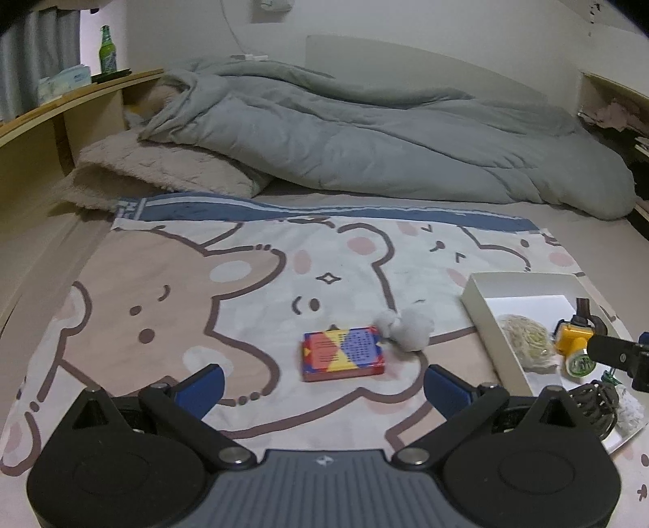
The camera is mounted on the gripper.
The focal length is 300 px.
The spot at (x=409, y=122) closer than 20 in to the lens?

No.

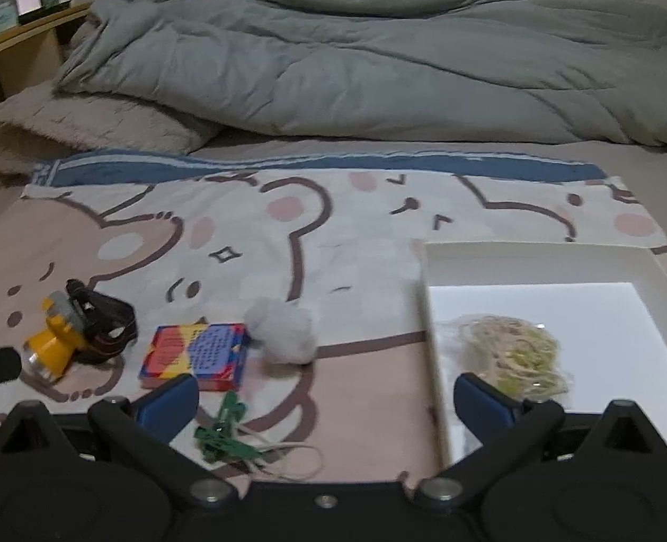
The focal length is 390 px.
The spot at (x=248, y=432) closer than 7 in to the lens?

No.

